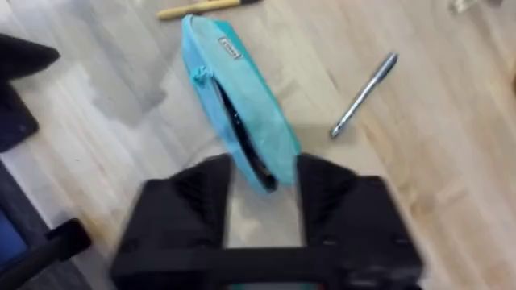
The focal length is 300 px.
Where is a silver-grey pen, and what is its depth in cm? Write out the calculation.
Pixel: (389, 61)
Edges: (331, 137), (396, 53)
Apparent size = sqrt((396 - 331)**2 + (137 - 53)**2) = 106 px
Actual size ~ 14.6 cm
Distance from the camera = focal length * actual size / apparent size = 300 * 14.6 / 106 = 41.3 cm
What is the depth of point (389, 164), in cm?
42.7
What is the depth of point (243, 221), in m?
0.427
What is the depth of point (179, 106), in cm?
41.1
